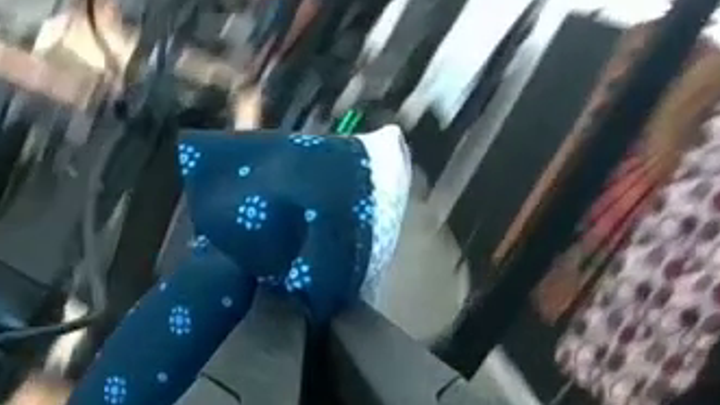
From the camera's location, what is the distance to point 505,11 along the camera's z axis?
3617mm

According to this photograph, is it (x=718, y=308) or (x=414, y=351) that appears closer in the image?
(x=414, y=351)

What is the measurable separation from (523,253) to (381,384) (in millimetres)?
713

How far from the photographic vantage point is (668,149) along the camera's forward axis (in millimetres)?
3100

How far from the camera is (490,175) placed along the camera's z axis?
12.475 feet

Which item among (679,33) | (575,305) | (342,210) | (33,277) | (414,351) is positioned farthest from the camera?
(575,305)

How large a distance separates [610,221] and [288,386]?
3320mm

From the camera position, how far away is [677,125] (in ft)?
10.203

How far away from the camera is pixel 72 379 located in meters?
0.769

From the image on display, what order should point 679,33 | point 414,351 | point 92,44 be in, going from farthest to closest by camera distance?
point 92,44
point 679,33
point 414,351

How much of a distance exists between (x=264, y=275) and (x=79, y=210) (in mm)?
391

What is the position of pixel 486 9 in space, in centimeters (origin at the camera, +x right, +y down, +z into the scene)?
(60.7, -95.2, 361.7)

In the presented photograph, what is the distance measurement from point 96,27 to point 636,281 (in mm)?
2248

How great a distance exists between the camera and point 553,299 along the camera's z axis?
3.302m

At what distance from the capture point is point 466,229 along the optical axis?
3862mm

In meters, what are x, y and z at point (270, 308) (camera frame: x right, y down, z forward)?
(-0.012, 0.014, 0.095)

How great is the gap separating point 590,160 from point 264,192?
0.690m

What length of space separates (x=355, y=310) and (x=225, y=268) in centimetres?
2.5

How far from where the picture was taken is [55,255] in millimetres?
437

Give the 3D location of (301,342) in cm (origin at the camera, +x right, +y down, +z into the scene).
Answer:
(-0.7, 1.7, 8.3)

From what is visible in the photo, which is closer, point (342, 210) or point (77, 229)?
point (342, 210)

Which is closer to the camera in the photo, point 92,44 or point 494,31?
point 92,44

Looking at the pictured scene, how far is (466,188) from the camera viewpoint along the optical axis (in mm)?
3847
